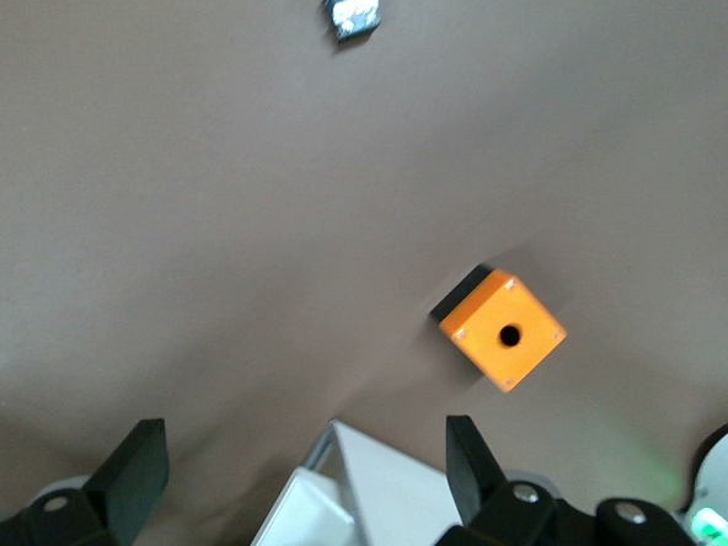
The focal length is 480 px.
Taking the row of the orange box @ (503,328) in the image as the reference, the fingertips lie below it.
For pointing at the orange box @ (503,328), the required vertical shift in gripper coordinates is down.
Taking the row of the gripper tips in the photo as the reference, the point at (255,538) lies below it.
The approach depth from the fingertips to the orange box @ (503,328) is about 245mm.
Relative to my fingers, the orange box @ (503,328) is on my right.
